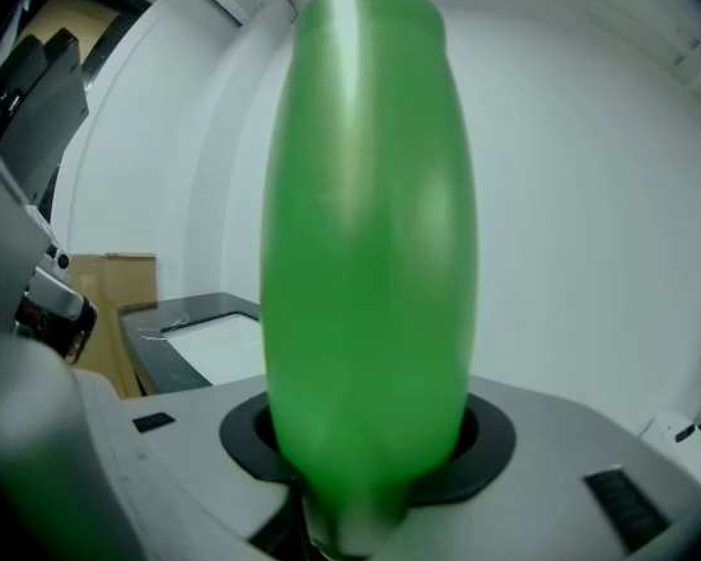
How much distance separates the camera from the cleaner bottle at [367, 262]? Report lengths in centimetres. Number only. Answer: 4.7
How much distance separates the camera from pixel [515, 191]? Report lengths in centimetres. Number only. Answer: 40.8
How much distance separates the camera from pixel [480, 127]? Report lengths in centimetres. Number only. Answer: 41.8
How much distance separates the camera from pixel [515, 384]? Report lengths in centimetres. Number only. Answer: 45.0
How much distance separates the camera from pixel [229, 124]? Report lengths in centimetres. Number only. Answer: 70.7
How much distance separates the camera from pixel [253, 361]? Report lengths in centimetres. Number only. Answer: 43.3
